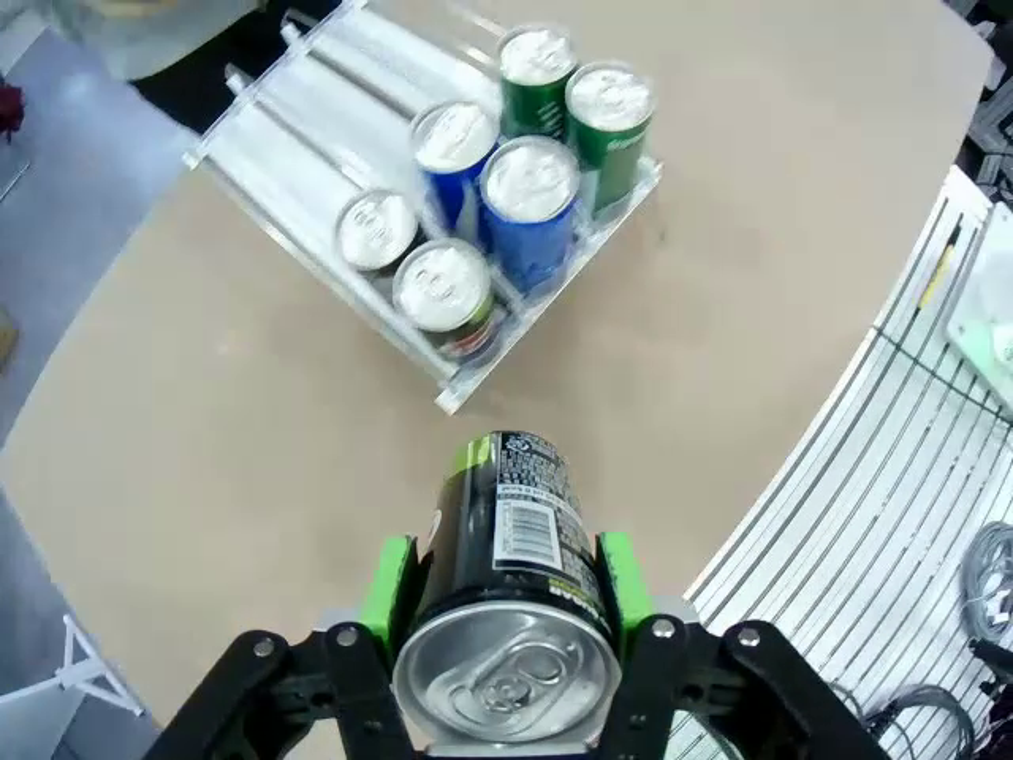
Q: Planning a pinch grasp on the blue-and-white can at (532, 174): how wide is it (inches)?
A: 1.9 inches
Q: I'd like to know the distance between the blue-and-white can at (532, 174) and the green can at (535, 51). (in inches)
A: 3.6 inches
